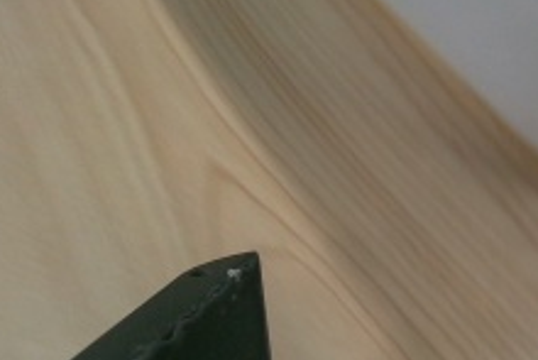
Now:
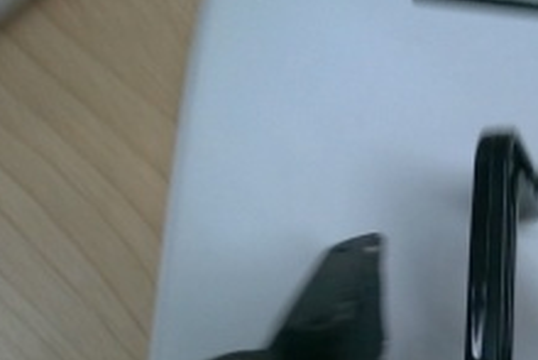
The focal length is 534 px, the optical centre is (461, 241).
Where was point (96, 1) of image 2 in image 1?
out of view
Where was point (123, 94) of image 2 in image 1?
out of view
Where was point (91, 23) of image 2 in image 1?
out of view
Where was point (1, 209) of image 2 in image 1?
out of view
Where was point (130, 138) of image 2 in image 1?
out of view
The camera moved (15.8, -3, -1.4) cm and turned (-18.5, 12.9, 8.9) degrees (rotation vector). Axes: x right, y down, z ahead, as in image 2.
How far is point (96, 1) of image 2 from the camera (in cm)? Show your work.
Match in image 1: out of view, so can't triangulate
Estimated depth: about 15.5 cm
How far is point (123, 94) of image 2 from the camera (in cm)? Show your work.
Match in image 1: out of view, so can't triangulate
Estimated depth: about 15.3 cm
